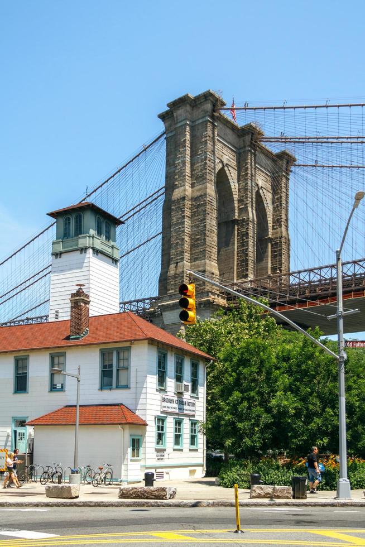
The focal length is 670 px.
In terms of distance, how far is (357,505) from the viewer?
20.5 m

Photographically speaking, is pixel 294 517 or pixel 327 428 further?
pixel 327 428

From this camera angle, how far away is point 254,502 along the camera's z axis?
19703 millimetres

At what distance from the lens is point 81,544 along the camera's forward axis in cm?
1127

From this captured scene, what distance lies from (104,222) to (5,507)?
31.5 m

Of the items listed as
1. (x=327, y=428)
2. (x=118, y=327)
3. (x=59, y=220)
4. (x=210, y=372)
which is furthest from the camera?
(x=59, y=220)

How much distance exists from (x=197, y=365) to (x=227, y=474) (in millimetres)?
9353

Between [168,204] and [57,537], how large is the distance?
4807 centimetres

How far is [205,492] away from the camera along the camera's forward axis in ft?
79.4

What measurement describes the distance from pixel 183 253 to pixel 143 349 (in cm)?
2553

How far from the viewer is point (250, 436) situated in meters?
27.2

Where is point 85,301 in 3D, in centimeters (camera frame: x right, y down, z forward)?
(-486, 138, 3334)

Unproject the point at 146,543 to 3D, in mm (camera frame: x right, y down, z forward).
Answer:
(-614, 4612, 11398)

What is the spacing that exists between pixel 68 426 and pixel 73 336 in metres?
4.77

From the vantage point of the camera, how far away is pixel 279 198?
2739 inches

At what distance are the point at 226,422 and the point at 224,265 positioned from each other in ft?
110

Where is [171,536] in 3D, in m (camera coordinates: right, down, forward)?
(-0.22, 4.97, 12.62)

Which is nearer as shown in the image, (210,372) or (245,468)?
(245,468)

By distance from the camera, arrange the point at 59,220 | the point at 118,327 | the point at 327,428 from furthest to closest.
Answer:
1. the point at 59,220
2. the point at 118,327
3. the point at 327,428

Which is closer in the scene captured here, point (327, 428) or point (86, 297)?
point (327, 428)

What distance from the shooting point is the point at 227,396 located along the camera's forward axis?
1128 inches

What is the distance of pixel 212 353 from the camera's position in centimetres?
4016

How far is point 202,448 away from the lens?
35250mm
